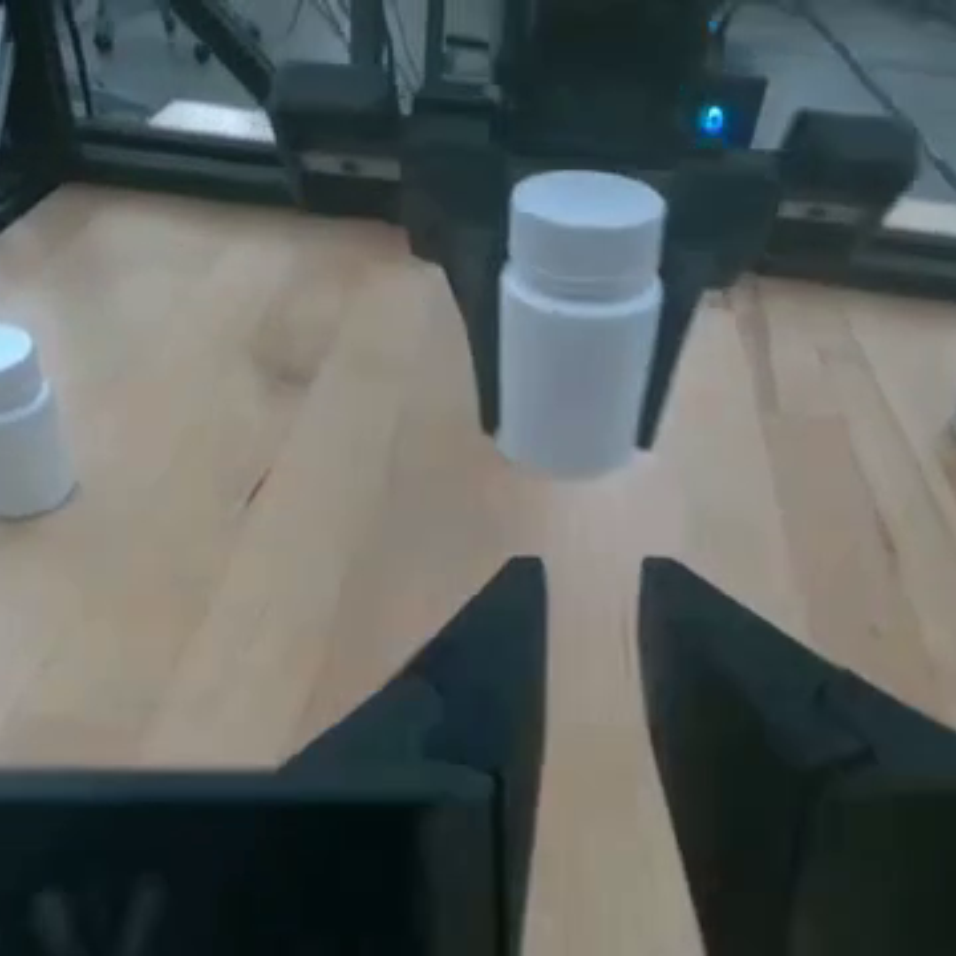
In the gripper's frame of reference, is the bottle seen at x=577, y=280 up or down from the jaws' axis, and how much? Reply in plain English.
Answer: In the gripper's frame, the bottle seen at x=577, y=280 sits relative to its pointing line, up or down, at 0.029 m up.
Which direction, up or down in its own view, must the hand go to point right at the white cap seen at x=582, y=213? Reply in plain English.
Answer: To face the white cap seen at x=582, y=213 head-on, the arm should shift in its camera frame up.
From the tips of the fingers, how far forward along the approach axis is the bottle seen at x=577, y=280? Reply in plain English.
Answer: The remaining forward travel before the fingers are even with the bottle seen at x=577, y=280 is 0.103 m.
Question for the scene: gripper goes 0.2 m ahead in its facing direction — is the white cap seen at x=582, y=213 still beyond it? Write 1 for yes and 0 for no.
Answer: 0
